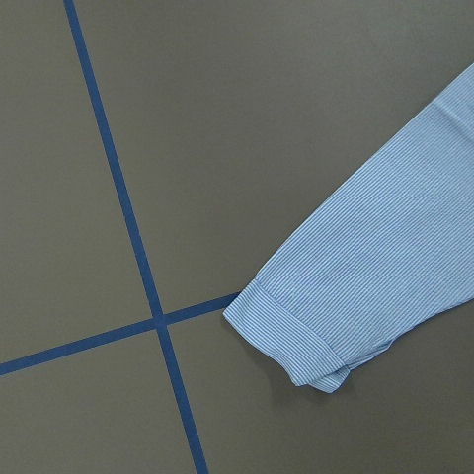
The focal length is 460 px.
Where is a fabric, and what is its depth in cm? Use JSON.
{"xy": [392, 252], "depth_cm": 41.6}
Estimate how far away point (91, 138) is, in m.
0.451
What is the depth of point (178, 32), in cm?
46.7
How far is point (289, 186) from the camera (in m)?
0.434
